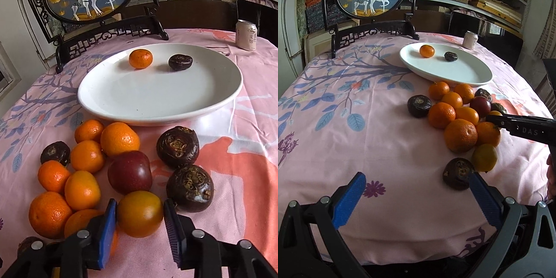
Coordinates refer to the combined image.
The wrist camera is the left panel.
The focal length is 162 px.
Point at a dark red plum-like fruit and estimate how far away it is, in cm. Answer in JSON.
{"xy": [130, 172], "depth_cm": 12.4}
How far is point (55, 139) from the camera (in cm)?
21.7
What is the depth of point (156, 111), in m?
0.192
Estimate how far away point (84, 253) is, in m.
0.067
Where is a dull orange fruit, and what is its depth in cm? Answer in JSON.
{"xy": [140, 213], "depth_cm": 10.4}
